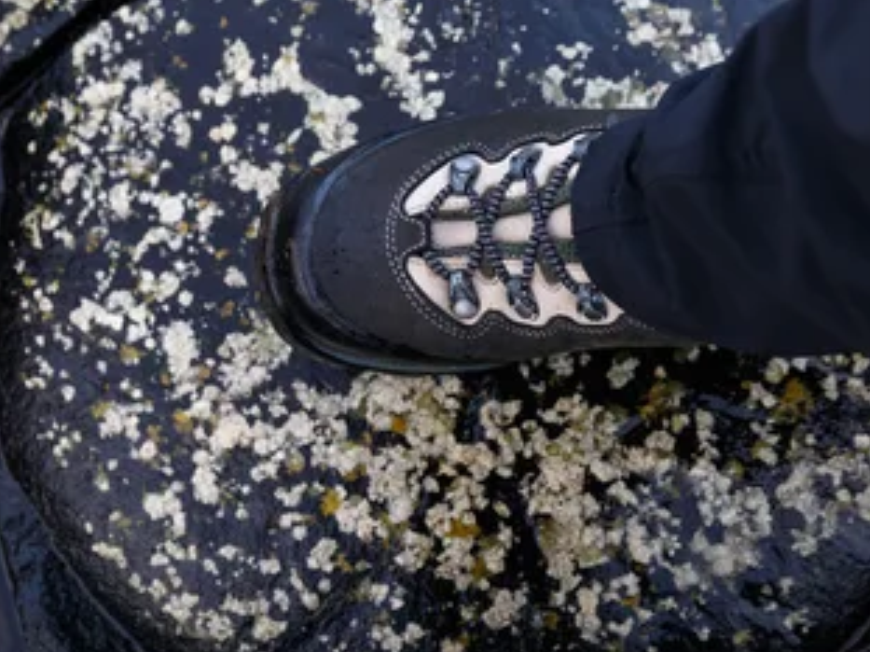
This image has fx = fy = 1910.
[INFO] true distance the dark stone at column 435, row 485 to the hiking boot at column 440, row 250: 13 centimetres
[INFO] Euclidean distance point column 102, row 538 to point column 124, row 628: 5 centimetres
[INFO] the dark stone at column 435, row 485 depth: 90 centimetres
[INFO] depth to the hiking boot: 84 centimetres
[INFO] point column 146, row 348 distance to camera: 90 centimetres
